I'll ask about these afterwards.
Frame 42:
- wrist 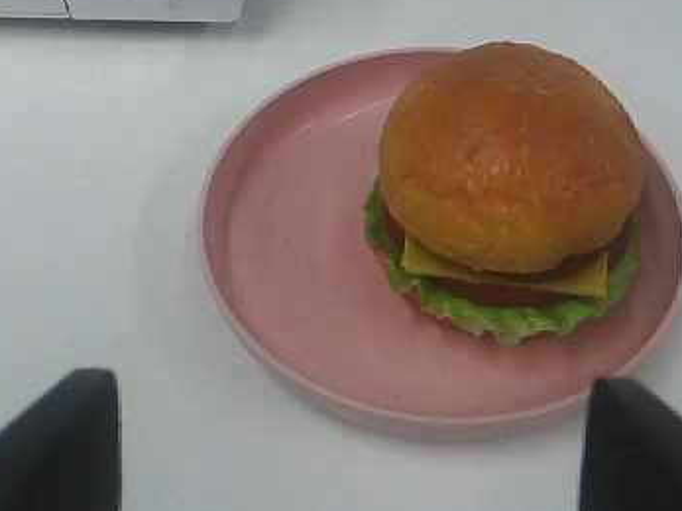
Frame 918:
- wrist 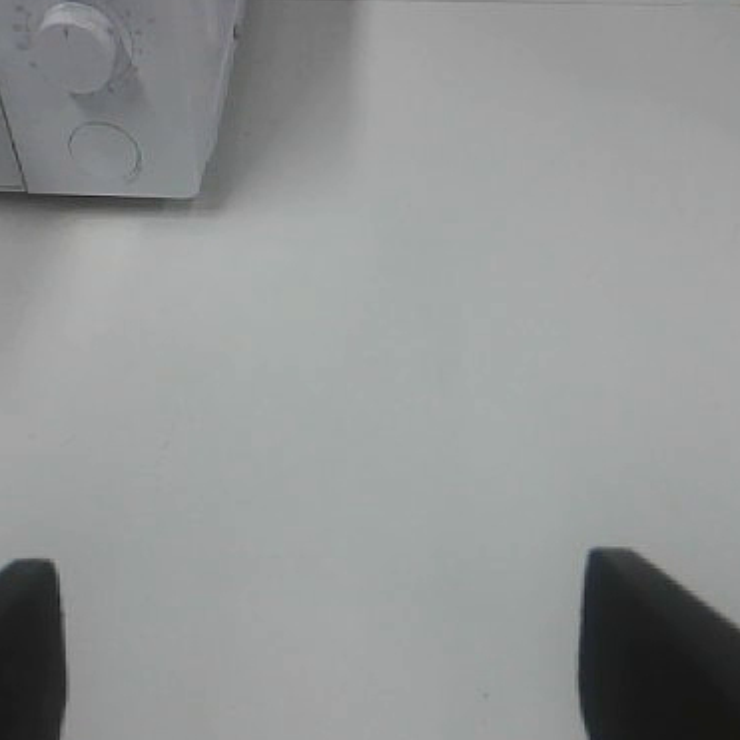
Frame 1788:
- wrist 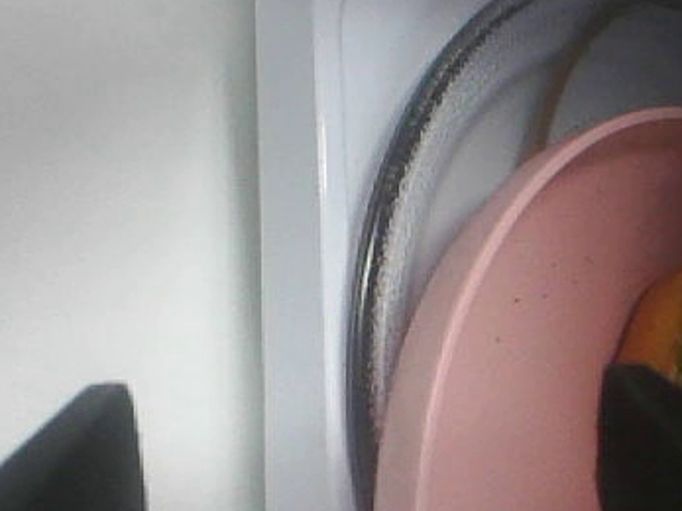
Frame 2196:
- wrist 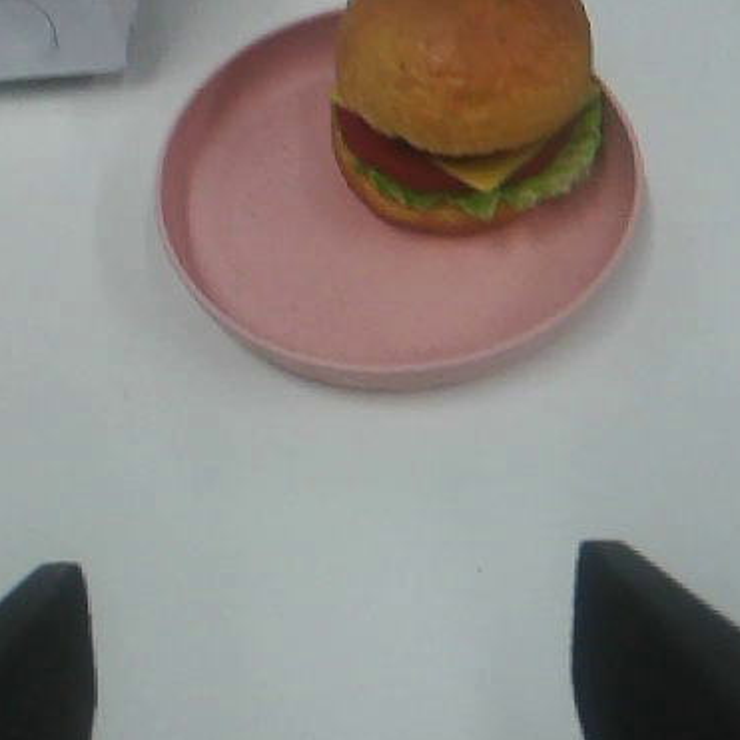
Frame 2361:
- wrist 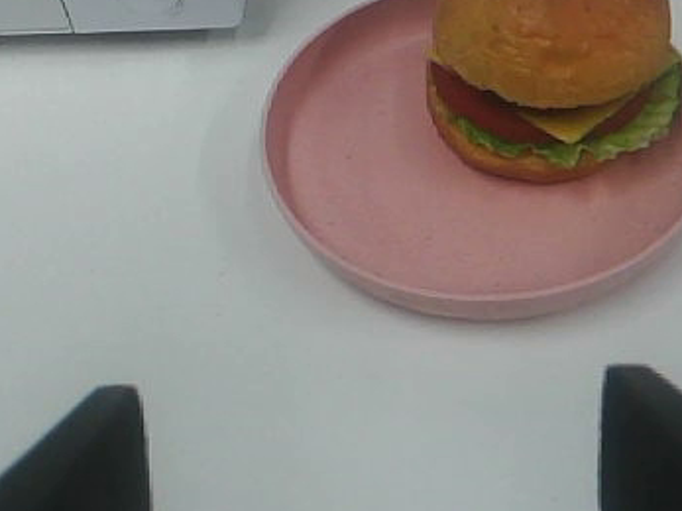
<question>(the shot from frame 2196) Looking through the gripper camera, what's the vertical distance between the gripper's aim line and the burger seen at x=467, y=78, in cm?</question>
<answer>3.8cm up.</answer>
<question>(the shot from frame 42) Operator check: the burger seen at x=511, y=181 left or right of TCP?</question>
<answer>Right.</answer>
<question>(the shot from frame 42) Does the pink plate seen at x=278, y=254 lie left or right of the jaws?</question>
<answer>Left.</answer>
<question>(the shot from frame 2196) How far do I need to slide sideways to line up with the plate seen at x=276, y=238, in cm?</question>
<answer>1.1cm to the left.</answer>
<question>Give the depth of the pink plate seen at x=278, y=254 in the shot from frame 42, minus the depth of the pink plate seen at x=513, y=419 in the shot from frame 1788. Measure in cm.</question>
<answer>17.9cm.</answer>
